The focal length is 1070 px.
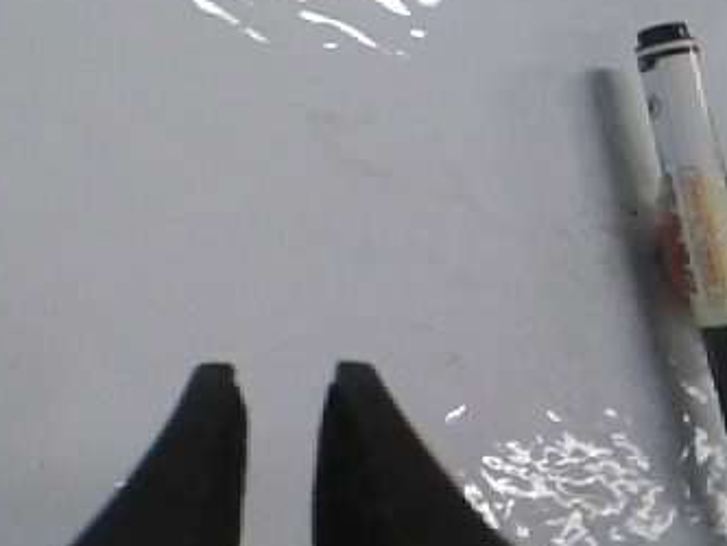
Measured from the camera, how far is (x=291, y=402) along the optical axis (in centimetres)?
25.5

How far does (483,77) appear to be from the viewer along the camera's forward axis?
28.6cm

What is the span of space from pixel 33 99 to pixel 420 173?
9.9 cm

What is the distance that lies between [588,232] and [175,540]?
22.9 cm

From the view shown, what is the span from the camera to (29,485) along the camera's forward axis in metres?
0.087

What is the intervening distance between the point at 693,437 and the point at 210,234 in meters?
0.148

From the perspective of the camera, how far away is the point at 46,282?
23.2 centimetres

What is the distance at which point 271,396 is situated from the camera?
0.831 ft

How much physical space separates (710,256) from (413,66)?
0.090 meters

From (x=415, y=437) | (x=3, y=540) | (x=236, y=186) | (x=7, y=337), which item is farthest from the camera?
(x=236, y=186)

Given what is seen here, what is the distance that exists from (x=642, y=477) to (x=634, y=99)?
10.3 cm

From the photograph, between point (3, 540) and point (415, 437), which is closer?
point (3, 540)

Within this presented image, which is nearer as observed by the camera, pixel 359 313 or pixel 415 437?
pixel 415 437

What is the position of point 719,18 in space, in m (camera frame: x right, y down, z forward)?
(0.106, -0.076, 0.325)

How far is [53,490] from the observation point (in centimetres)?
8.7

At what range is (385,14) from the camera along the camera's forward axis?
273 mm

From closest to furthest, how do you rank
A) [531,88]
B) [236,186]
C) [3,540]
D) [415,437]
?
1. [3,540]
2. [415,437]
3. [236,186]
4. [531,88]

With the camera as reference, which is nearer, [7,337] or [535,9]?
[7,337]

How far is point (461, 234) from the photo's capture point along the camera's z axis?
28.0 centimetres

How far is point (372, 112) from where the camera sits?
10.63 inches

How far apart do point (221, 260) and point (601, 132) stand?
118 mm

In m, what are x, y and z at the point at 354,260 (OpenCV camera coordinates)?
(-0.002, -0.003, 0.265)

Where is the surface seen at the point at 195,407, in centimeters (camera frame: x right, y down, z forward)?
(-1.7, 1.3, 10.9)
